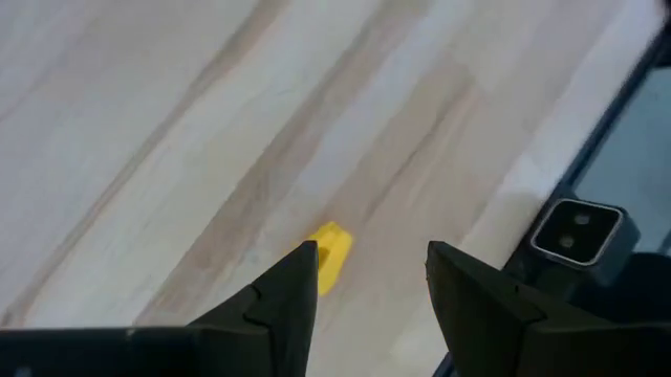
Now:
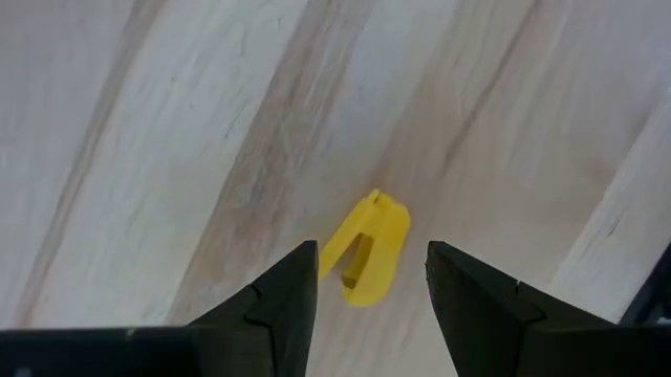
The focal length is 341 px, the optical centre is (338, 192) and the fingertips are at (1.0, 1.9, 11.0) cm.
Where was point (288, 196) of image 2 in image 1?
[266, 217]
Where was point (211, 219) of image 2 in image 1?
[209, 225]
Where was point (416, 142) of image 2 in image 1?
[354, 196]
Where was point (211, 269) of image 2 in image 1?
[200, 261]
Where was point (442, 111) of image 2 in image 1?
[372, 180]
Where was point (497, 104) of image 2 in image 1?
[405, 181]
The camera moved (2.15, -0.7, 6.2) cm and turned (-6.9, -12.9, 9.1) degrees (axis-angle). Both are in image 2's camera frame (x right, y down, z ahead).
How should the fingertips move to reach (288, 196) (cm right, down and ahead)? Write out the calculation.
In image 1: (266, 217)
Lens distortion: small
Without the rotation = (266, 217) rotated by (6.9, 12.9, -9.1) degrees = (345, 181)
Parallax in x = 345 - 288 = 57 px
Pixels from centre = 345 - 338 = 7 px
Depth = (focal length * move right - pixels from centre * move ahead) / parallax = (341 * 2.15 - 7 * 6.2) / 57 = (733.15 - 43.4) / 57 = 689.75 / 57 = 12.1 cm
Right of the camera = (x - centre x) * depth / focal length = (288 - 338) * 12.1 / 341 = -1.8 cm
Down from the camera = (y - centre y) * depth / focal length = (196 - 192) * 12.1 / 341 = 0.1 cm
From the fingertips = (right, down, depth) - fingertips = (-1.8, 0.1, 12.1) - (1.0, 1.9, 11.0) = (-2.8, -1.8, 1.1) cm
Between the fingers? no
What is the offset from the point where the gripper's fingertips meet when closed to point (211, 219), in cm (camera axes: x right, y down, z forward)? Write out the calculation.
In image 1: (209, 225)
Lens distortion: small
Without the rotation = (209, 225) rotated by (6.9, 12.9, -9.1) degrees = (295, 196)
Parallax in x = 295 - 211 = 84 px
Pixels from centre = 295 - 338 = -43 px
Depth = (focal length * move right - pixels from centre * move ahead) / parallax = (341 * 2.15 - (-43) * 6.2) / 84 = (733.15 - (-266.6)) / 84 = 999.75 / 84 = 11.9 cm
Right of the camera = (x - centre x) * depth / focal length = (211 - 338) * 11.9 / 341 = -4.4 cm
Down from the camera = (y - centre y) * depth / focal length = (219 - 192) * 11.9 / 341 = 0.9 cm
From the fingertips = (right, down, depth) - fingertips = (-4.4, 0.9, 11.9) - (1.0, 1.9, 11.0) = (-5.4, -1.0, 0.9) cm
Between the fingers? no
